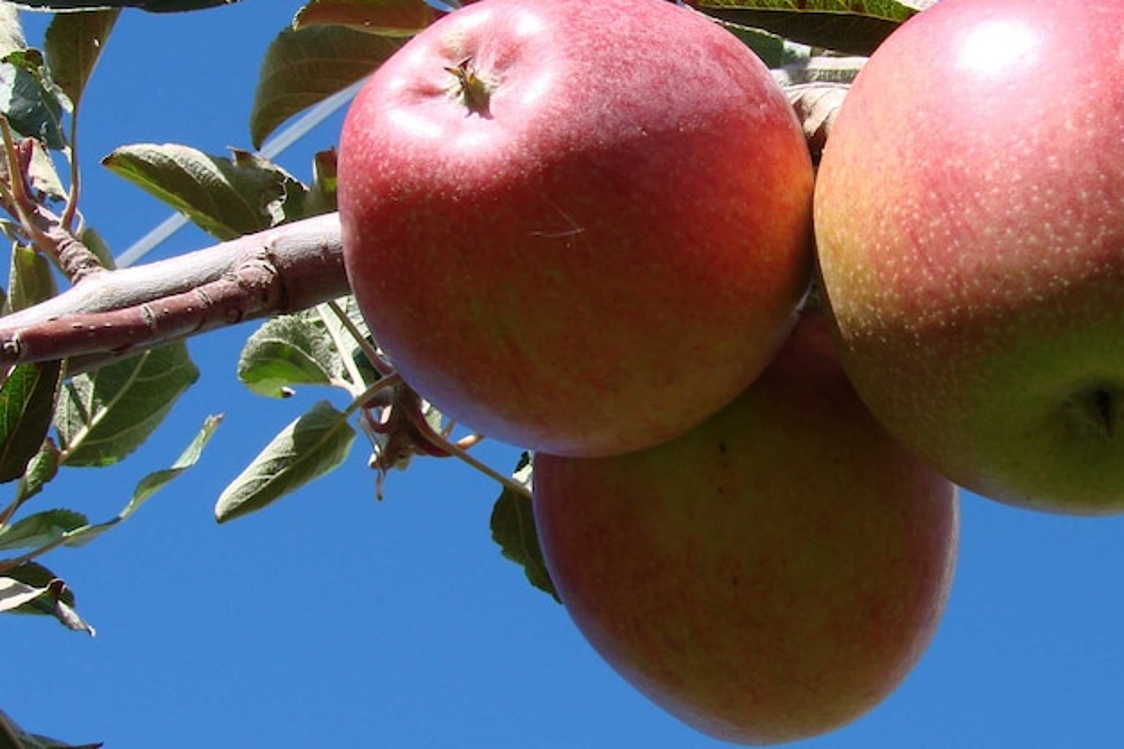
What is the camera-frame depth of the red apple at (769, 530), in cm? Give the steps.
Edges: (593, 649), (930, 470)
True span across the line of sight ≈ 6.2 cm
Span in the image = √((930 - 593)² + (649 - 470)²) = 382 px
Focal length ≈ 3770 px
Distance from the camera = focal length · true span / span in the image = 3770 · 6.2 / 382 = 61.2 cm
